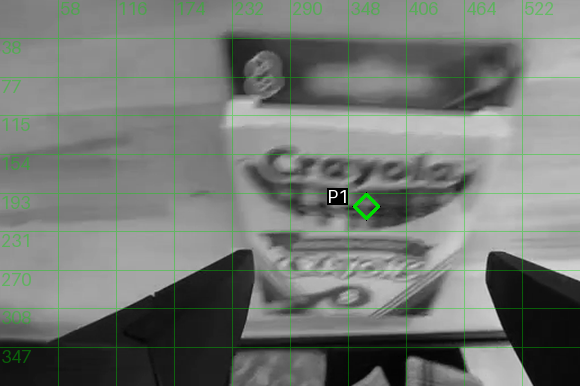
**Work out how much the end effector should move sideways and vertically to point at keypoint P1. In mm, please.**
Left 2 mm / up 19 mm

